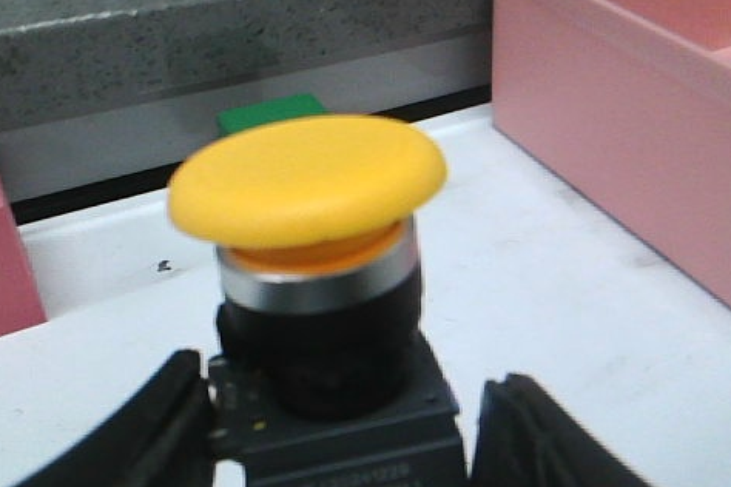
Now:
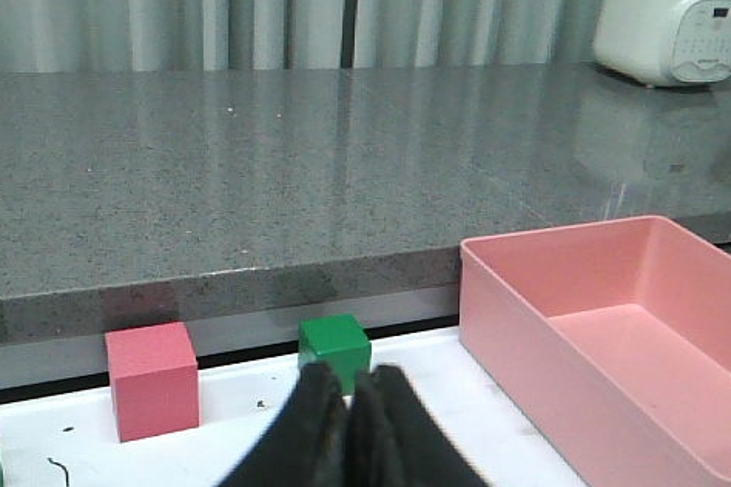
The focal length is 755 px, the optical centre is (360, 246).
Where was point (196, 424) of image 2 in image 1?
[41, 317]
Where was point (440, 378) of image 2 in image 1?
[473, 188]
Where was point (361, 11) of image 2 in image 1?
out of view
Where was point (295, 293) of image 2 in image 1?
[200, 62]
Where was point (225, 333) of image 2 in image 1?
[83, 148]
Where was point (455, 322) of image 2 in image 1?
[484, 98]
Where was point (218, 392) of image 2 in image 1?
[82, 253]
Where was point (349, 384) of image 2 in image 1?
hidden
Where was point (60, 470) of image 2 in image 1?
out of view
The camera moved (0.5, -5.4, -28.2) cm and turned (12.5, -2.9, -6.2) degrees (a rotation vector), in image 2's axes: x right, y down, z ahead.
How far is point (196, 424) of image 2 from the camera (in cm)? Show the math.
In image 1: (41, 317)
Lens distortion: small
With the camera's turn undone = (41, 317) rotated by (-12.5, 2.9, 6.2) degrees = (59, 451)
Disparity in x = 59 - 196 = -137 px
Pixels from centre = 59 - 360 = -301 px
Depth = (focal length * move right - pixels from centre * move ahead) / disparity = (755 * 0.5 - (-301) * (-28.2)) / (-137) = (377.5 - 8488.2) / (-137) = -8110.7 / (-137) = 59.2 cm
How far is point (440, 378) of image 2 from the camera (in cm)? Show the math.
In image 1: (473, 188)
Lens distortion: small
With the camera's turn undone = (473, 188) rotated by (-12.5, 2.9, 6.2) degrees = (510, 368)
Disparity in x = 510 - 440 = 70 px
Pixels from centre = 510 - 360 = 150 px
Depth = (focal length * move right - pixels from centre * move ahead) / disparity = (755 * 0.5 - 150 * (-28.2)) / 70 = (377.5 - (-4230)) / 70 = 4607.5 / 70 = 65.8 cm
